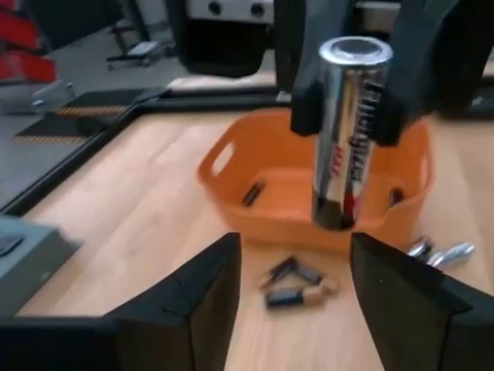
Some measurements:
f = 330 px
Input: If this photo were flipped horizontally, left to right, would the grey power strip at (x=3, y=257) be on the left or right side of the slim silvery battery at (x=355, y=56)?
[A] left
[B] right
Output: [B]
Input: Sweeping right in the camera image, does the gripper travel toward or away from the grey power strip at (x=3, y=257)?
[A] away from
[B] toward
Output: [A]
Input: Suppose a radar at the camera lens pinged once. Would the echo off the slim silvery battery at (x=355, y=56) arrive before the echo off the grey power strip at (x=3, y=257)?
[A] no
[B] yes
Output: [B]
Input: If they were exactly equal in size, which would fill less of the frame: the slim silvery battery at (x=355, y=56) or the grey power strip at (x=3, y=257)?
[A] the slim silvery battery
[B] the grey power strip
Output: [B]
